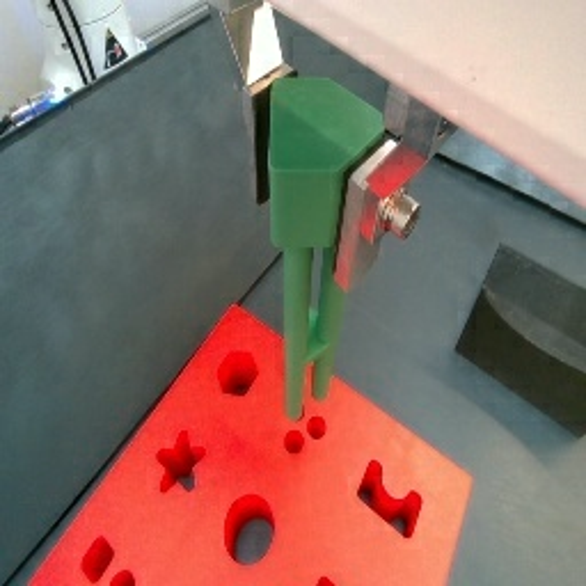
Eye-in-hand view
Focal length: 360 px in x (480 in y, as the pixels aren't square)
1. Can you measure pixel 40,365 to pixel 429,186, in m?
0.482 m
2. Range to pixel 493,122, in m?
0.067 m
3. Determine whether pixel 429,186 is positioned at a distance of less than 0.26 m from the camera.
no
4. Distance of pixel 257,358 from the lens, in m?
0.317 m
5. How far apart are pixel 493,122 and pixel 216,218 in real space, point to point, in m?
0.347 m
